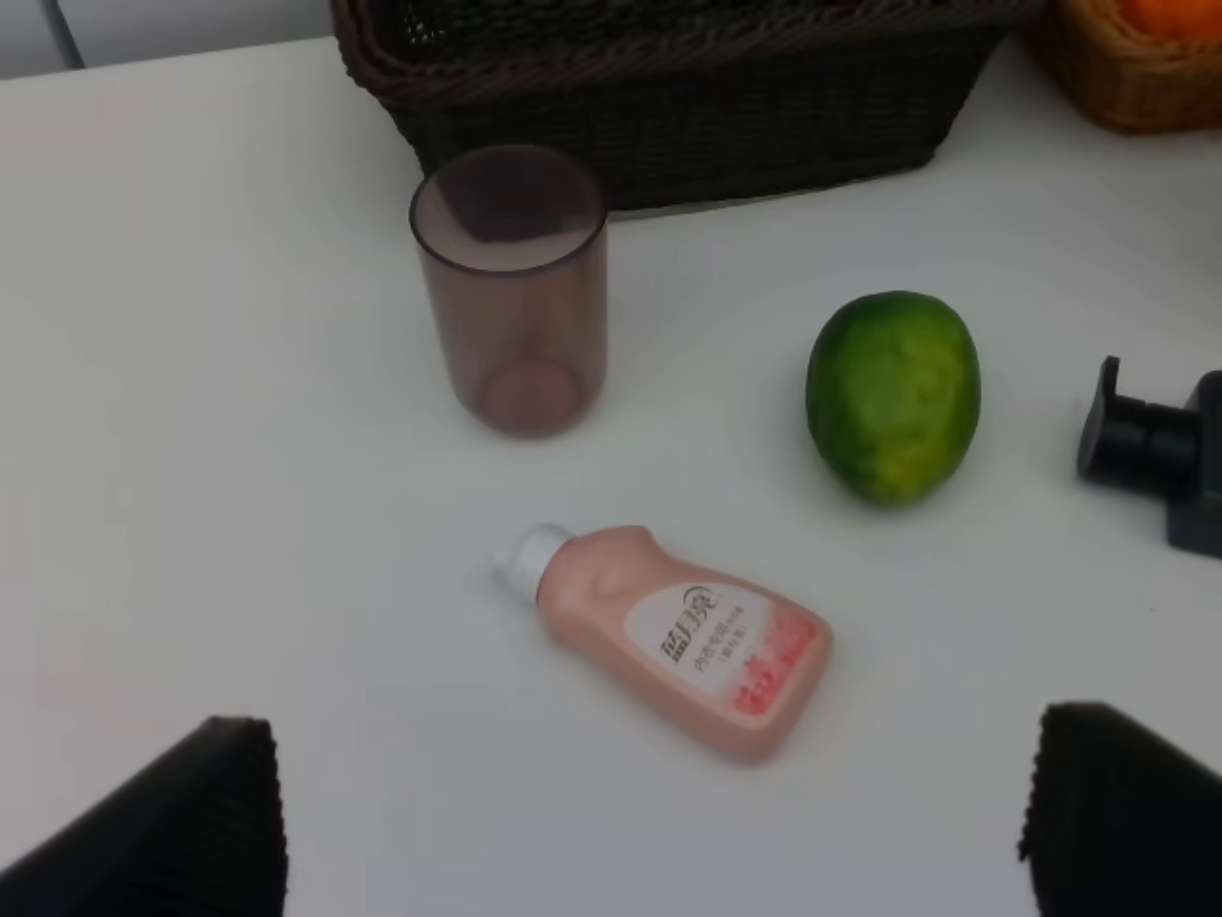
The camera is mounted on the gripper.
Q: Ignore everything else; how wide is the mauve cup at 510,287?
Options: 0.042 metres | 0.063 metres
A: 0.063 metres
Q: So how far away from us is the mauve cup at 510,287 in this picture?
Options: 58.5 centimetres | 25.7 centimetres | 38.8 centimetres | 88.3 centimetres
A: 38.8 centimetres
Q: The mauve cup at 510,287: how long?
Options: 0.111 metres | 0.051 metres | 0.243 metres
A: 0.111 metres
